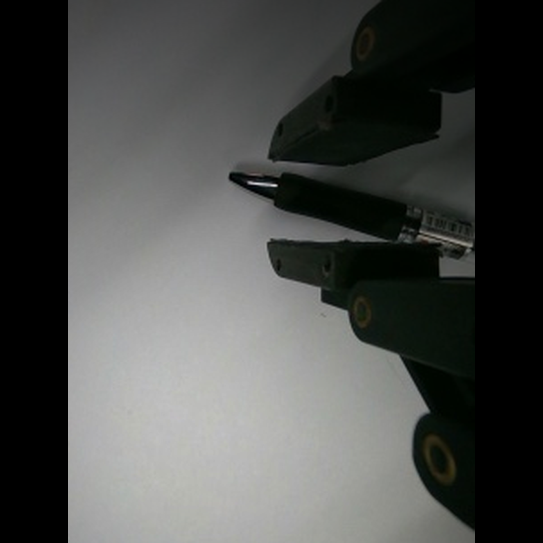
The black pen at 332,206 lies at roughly 5 inches from the camera.
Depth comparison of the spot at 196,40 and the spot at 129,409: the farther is the spot at 129,409.
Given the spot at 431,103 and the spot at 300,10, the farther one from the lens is the spot at 300,10.
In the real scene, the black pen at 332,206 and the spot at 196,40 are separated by 3 inches, point to point.
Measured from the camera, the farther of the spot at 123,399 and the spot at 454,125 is the spot at 123,399.
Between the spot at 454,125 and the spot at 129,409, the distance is 6 inches.
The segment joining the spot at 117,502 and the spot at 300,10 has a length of 8 inches.
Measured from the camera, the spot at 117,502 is 6 inches away.
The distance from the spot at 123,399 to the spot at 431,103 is 6 inches.
